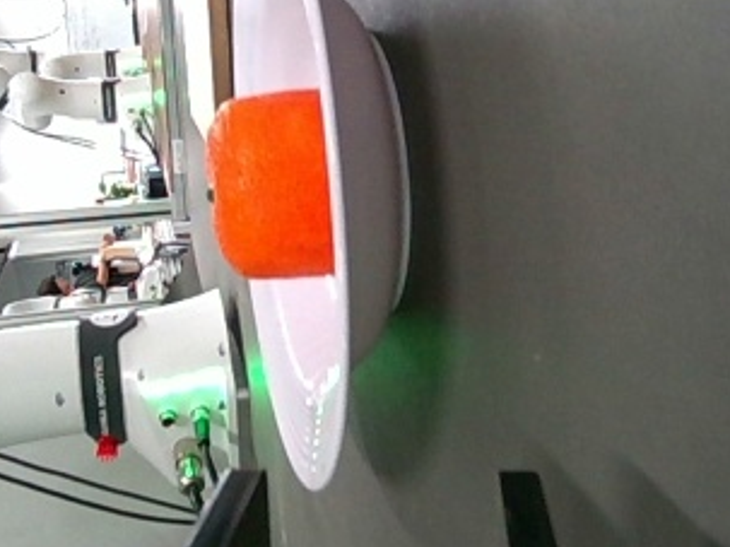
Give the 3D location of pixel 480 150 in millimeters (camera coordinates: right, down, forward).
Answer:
(29, -31, 232)

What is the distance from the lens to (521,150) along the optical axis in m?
0.209

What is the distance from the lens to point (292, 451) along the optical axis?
362 millimetres

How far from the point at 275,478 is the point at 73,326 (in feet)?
0.982

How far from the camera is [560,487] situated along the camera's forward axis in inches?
8.26

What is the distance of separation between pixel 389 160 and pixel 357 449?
0.579 ft

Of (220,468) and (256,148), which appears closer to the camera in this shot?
(256,148)

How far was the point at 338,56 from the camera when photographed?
0.252m

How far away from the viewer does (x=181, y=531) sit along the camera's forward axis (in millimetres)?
987

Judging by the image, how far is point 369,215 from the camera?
0.839 ft

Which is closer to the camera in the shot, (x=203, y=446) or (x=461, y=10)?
(x=461, y=10)

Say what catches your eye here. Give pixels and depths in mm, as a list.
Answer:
- plate (343, 350): 248 mm
- orange (273, 186): 296 mm

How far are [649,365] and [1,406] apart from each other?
0.809m

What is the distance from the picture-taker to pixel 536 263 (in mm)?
209

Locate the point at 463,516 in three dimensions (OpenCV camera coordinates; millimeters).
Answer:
(29, 71, 276)

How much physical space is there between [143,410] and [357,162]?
705mm

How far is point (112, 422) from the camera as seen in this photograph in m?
0.910

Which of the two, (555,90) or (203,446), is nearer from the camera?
(555,90)
